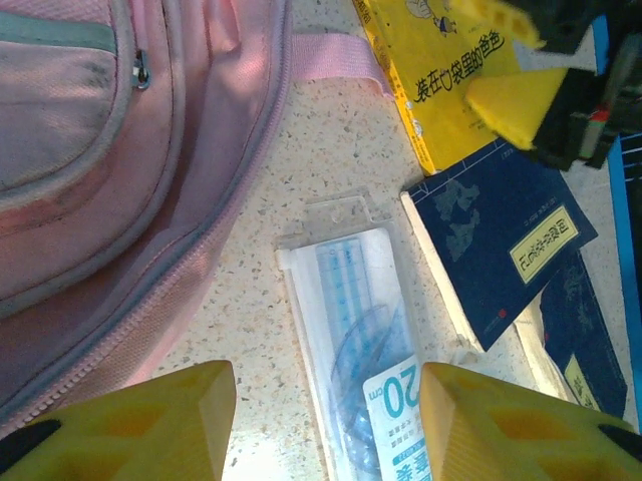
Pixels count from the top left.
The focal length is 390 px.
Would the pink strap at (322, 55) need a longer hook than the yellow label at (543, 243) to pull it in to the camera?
no
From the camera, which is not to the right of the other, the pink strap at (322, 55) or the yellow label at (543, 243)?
the pink strap
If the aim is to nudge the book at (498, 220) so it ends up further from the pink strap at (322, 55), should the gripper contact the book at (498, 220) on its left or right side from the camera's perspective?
left
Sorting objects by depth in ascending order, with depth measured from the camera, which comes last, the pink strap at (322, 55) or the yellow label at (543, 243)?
the yellow label
